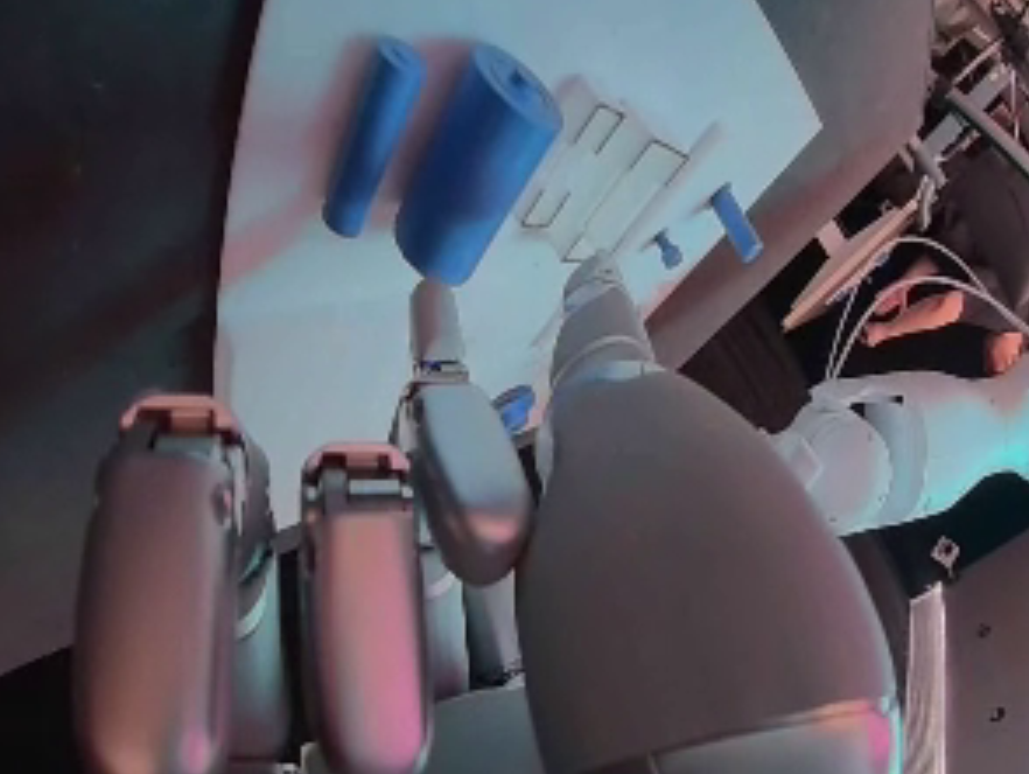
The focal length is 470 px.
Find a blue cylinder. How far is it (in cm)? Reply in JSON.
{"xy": [498, 127], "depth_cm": 12.4}
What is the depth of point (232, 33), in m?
0.087
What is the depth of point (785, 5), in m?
0.184
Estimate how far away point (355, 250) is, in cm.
16.8
